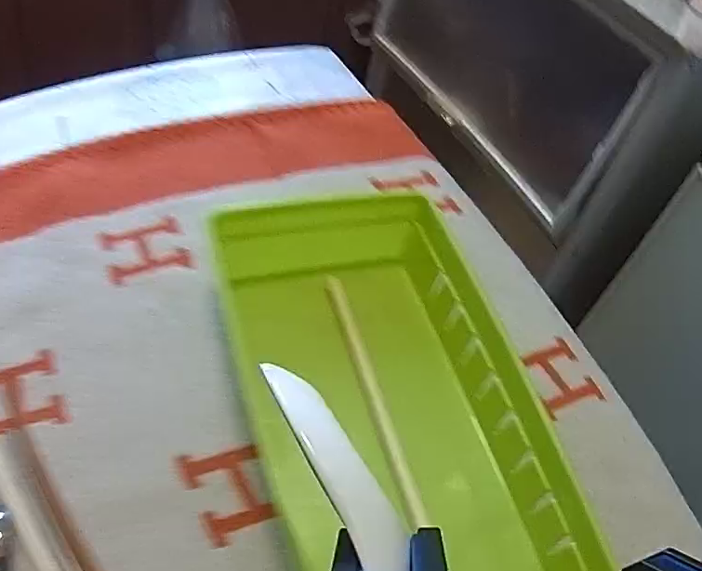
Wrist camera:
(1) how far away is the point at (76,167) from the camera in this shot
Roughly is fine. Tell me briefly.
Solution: 0.35 m.
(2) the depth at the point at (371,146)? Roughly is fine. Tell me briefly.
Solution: Depth: 0.40 m.
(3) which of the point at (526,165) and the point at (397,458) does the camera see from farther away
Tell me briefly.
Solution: It's the point at (526,165).
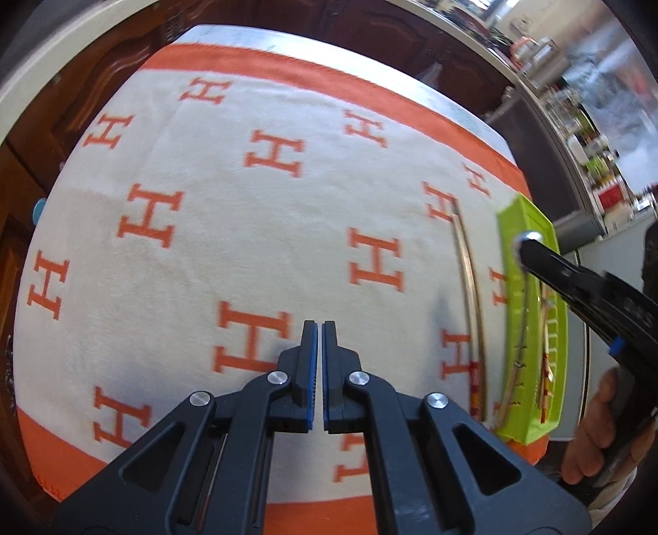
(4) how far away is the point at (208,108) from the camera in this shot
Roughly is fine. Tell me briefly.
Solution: 0.19 m.
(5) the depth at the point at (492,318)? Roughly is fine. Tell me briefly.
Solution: Depth: 0.22 m.
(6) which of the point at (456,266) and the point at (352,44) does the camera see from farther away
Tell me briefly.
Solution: It's the point at (352,44).
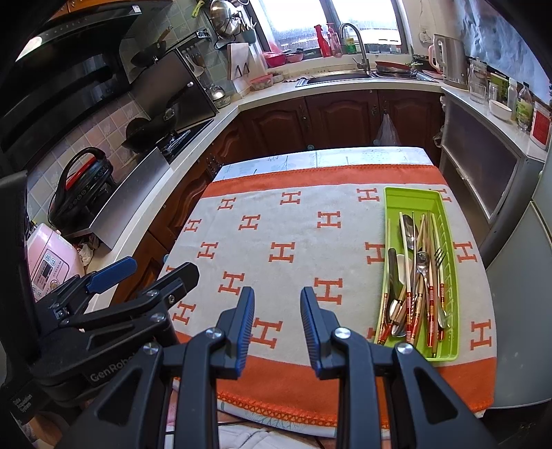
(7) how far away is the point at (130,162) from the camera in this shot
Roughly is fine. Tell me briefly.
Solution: 0.86 m.
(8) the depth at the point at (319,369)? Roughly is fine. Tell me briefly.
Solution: Depth: 0.07 m.
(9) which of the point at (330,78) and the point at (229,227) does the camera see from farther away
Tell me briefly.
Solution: It's the point at (330,78).
